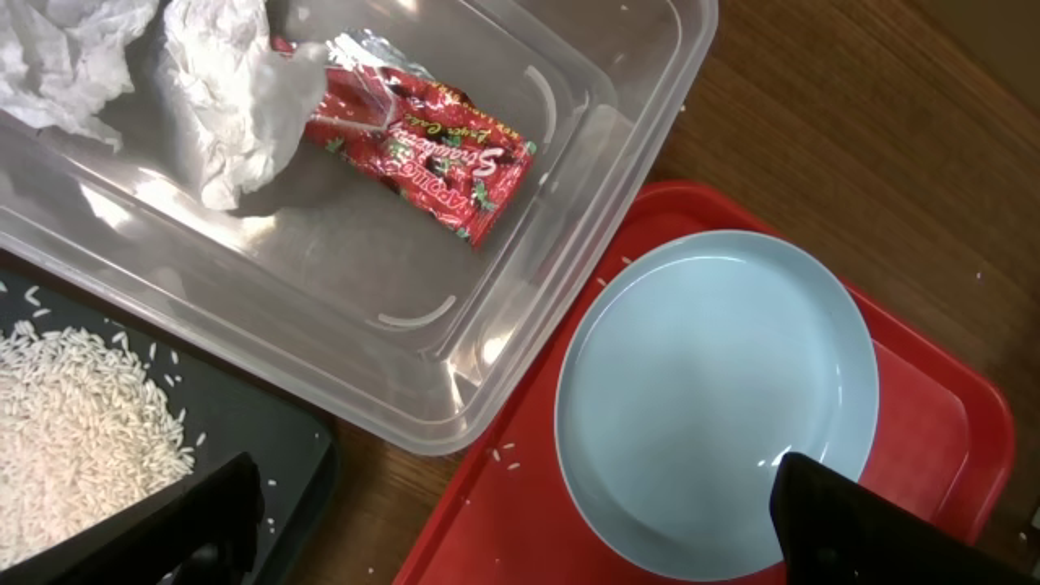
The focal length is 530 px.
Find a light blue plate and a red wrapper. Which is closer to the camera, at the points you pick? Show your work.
Light blue plate: pixel (720, 372), depth ~ 29.3 cm
Red wrapper: pixel (402, 124), depth ~ 23.3 cm
Comparison: 23.3 < 29.3
Closer to the camera: red wrapper
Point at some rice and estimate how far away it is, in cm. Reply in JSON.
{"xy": [91, 436], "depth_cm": 23.8}
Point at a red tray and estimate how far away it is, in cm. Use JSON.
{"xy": [507, 535], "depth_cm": 27.7}
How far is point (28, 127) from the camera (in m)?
0.225
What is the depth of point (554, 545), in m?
0.282
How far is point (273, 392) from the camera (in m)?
0.253
